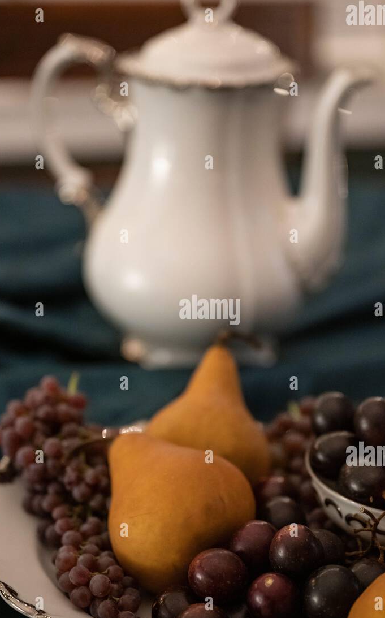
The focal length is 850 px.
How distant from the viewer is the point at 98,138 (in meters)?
2.57

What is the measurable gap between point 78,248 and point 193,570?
50 cm

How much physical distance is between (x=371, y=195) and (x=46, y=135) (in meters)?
0.42

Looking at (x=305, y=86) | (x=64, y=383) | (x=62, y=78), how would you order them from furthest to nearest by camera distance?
(x=305, y=86) > (x=62, y=78) > (x=64, y=383)

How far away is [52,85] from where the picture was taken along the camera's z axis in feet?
2.44

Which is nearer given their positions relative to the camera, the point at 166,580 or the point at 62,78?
the point at 166,580

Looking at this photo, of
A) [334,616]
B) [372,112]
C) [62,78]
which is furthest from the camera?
[372,112]

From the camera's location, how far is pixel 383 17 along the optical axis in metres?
2.60

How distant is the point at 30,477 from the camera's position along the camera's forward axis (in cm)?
43

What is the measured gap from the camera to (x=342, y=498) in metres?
0.38

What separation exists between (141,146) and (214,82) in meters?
0.09

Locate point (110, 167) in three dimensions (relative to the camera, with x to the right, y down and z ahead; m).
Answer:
(-0.14, -0.24, 1.48)

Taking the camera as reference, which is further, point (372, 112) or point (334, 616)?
point (372, 112)

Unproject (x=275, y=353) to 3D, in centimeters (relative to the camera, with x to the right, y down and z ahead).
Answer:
(7, 4, 70)

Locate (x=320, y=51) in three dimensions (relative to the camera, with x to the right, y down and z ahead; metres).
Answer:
(0.38, -0.75, 2.49)

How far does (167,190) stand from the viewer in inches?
26.1

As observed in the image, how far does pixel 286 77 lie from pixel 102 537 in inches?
15.2

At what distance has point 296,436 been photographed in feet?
1.58

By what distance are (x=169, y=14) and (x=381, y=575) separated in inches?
49.8

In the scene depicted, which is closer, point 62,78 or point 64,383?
point 64,383

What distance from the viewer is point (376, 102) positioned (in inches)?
105

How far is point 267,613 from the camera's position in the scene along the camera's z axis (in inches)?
13.1

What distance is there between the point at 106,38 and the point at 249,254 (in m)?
0.91
